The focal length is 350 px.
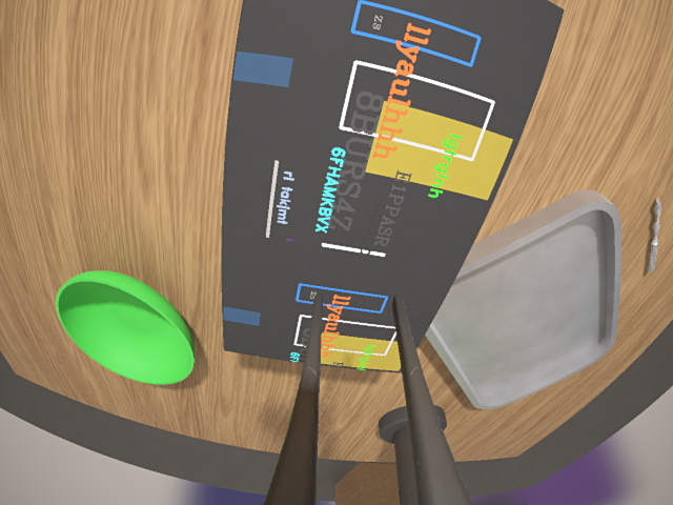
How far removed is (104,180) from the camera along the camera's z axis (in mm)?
215

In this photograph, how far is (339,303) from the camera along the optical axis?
207mm

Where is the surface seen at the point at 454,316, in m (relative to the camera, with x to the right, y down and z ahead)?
(0.105, 0.057, 0.295)

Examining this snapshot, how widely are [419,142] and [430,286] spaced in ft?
0.29

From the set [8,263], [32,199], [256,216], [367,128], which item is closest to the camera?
[367,128]

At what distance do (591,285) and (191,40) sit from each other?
1.269 feet

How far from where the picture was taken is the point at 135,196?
0.737 ft

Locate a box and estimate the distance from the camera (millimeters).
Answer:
[366, 162], 154 millimeters

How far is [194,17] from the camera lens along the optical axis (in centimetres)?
15.6

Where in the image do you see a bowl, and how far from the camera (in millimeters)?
(126, 327), 306 millimeters

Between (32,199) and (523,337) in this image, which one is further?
(523,337)

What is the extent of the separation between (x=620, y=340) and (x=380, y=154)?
439 millimetres

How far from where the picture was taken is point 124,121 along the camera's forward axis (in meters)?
0.19

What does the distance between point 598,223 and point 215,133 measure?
304mm

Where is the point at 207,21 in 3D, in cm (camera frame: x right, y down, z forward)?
(-7.3, -13.1, 15.9)

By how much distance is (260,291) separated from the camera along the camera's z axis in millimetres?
201

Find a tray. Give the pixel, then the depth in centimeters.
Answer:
(533, 302), 28.8 centimeters

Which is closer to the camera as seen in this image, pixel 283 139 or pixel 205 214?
pixel 283 139

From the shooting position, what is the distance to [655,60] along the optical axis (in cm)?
15.2

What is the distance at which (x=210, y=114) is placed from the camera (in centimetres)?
19.3
